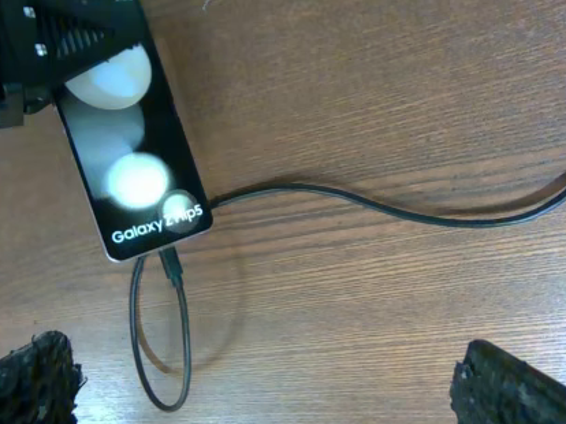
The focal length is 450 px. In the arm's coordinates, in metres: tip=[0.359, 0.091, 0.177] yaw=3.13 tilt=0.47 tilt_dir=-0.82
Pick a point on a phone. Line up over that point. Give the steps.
Phone: at (136, 164)
Where the gripper would land: (373, 225)
Gap right in the image ≈ -0.139 m
Gap up in the image ≈ 0.035 m
Image right, in the arm's axes = (cos(yaw), sin(yaw)) = (cos(3.13), sin(3.13)) = (-1.000, 0.012)
Image up, in the arm's axes = (-sin(yaw), cos(yaw)) = (-0.012, -1.000)
Move = gap right × image right + gap up × image up = -0.139 × (-1.000, 0.012) + 0.035 × (-0.012, -1.000) = (0.139, -0.037) m
Goal = tip + move = (0.359, 0.091) + (0.139, -0.037) = (0.498, 0.054) m
Length of the move = √(0.139² + (-0.037)²) = 0.144 m
Already lined up (within 0.02 m)? 0.144 ≥ 0.02, so no
